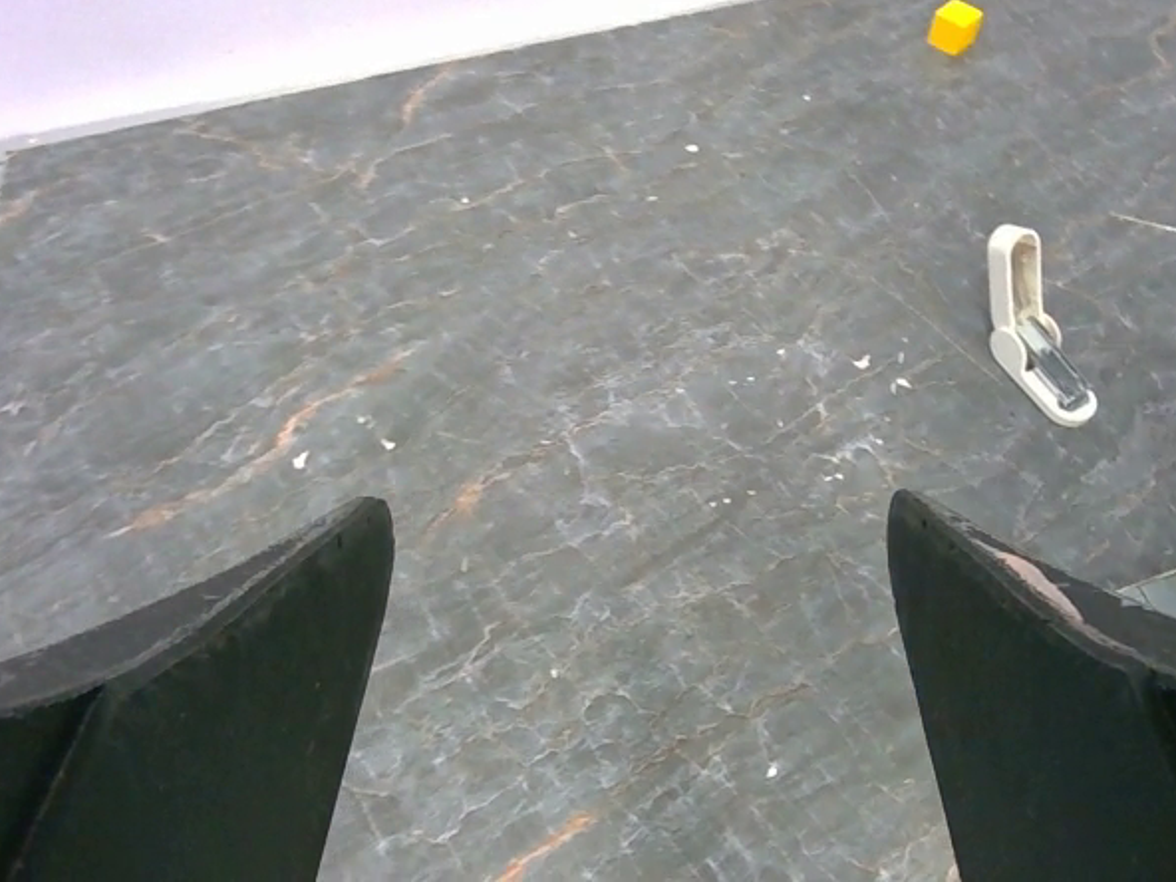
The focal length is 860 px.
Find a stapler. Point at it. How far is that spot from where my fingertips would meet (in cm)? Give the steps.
Where the fingertips would meet: at (636, 515), depth ≈ 14.9 cm
Stapler: at (1039, 354), depth ≈ 46.9 cm
Forward = object depth - fingertip depth = 46.9 - 14.9 = 32.0 cm
Right of the fingertips ≈ 21.7 cm
Down from the fingertips ≈ -4.8 cm
Total distance = √(forward² + right² + down²) = √(32.0² + 21.7² + (-4.8)²) = 39.0 cm
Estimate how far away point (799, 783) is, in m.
0.37
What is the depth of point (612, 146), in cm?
59.1
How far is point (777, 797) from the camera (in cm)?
36.6
